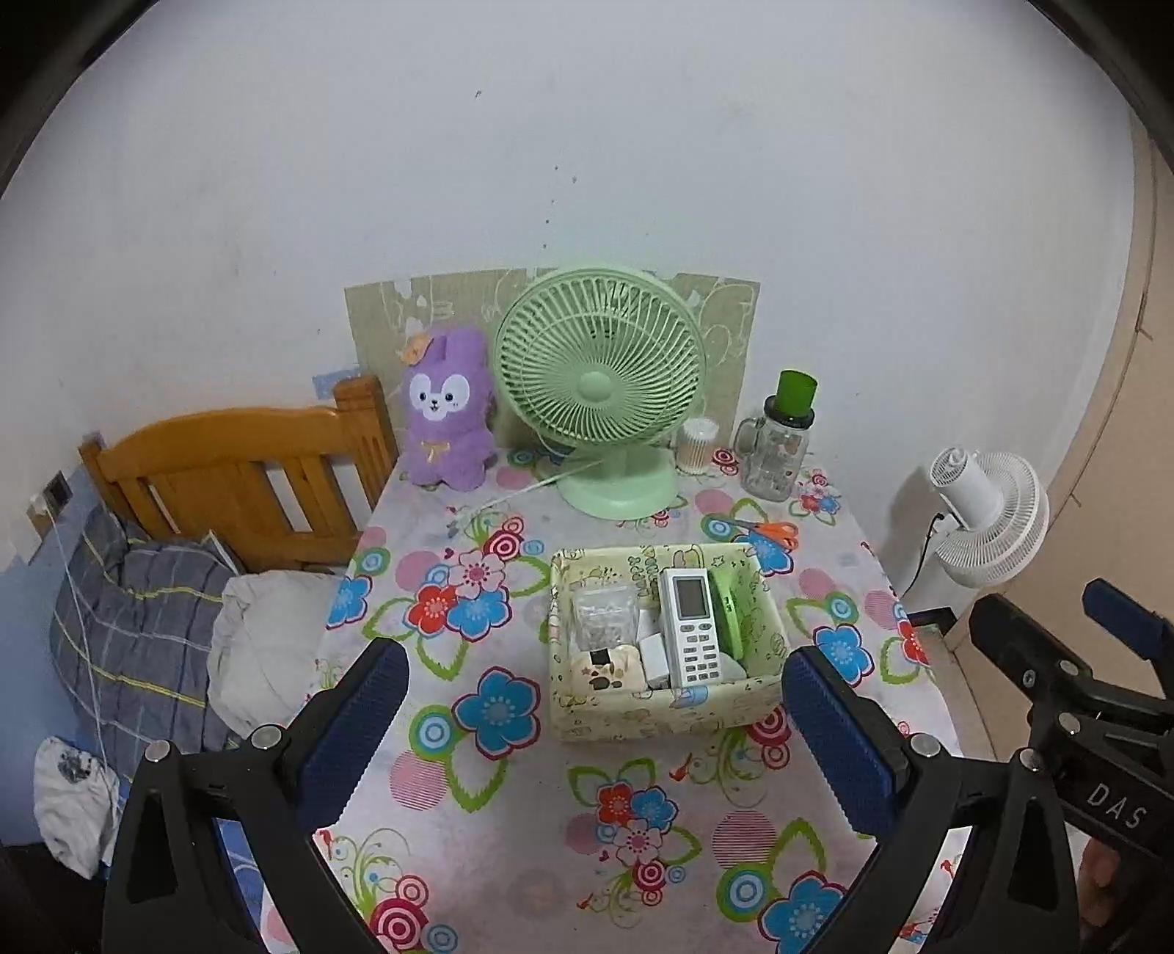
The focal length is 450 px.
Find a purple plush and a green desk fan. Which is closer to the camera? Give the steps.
Purple plush: pixel (450, 382), depth ≈ 56.8 cm
Green desk fan: pixel (596, 352), depth ≈ 39.8 cm
Compare the depths: 39.8 < 56.8
Answer: green desk fan
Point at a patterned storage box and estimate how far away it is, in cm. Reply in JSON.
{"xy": [646, 713], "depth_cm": 31.8}
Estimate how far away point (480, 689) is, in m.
0.411
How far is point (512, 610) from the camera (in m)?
0.483
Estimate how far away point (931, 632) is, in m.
1.244
